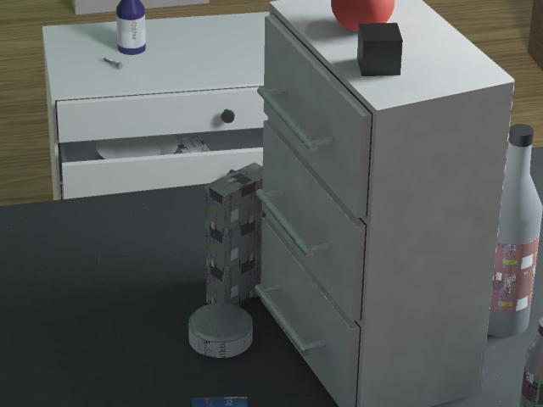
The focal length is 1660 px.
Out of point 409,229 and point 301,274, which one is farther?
point 301,274

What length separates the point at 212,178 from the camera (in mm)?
3260

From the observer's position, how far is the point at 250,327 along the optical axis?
2.199 m

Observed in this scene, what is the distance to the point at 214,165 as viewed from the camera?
10.645 ft

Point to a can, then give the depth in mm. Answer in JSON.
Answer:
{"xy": [220, 331], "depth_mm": 2186}

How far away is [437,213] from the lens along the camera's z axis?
195.2 centimetres

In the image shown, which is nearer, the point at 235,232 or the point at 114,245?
the point at 235,232

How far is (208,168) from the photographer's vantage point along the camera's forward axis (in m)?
3.245

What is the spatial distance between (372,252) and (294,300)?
0.251 m

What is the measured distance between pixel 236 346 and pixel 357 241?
319mm

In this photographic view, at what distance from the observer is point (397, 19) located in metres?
2.028

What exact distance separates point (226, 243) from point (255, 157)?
104.5 cm

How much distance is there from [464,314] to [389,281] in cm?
13.5

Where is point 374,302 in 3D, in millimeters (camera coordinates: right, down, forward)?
(123, 118, 1984)

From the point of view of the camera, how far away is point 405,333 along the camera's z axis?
2.032 m

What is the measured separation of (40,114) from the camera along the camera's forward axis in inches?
162.03

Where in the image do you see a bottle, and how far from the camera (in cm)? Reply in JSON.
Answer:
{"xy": [516, 240], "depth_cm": 215.8}

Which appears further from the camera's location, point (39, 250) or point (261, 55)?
point (261, 55)

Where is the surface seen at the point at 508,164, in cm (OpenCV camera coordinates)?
(30.4, -4.9, 213.2)
